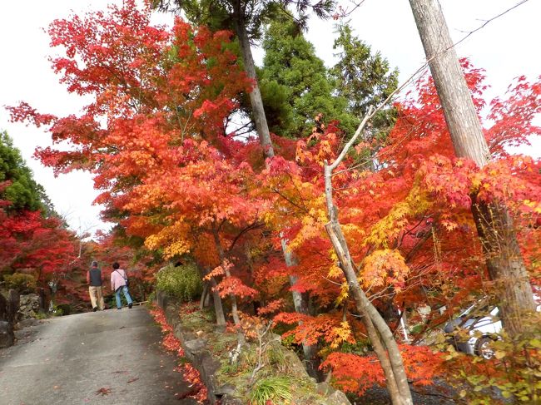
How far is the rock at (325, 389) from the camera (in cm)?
479.3
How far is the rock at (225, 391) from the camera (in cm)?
496.5
